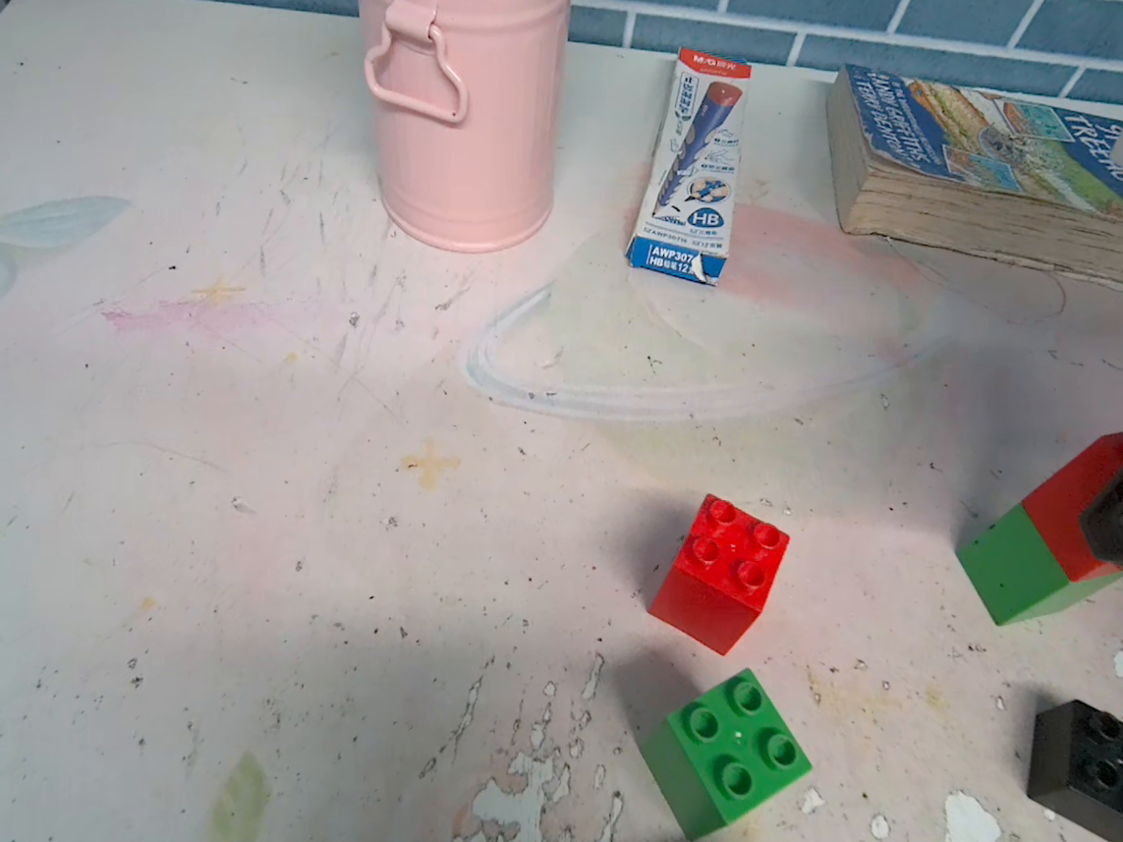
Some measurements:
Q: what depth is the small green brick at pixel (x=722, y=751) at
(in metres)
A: ~0.192 m
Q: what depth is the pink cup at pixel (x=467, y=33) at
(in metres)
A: ~0.262 m
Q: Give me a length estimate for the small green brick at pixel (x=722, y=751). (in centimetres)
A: ~4.4 cm
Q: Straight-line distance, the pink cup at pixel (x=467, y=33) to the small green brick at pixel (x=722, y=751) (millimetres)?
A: ~264 mm
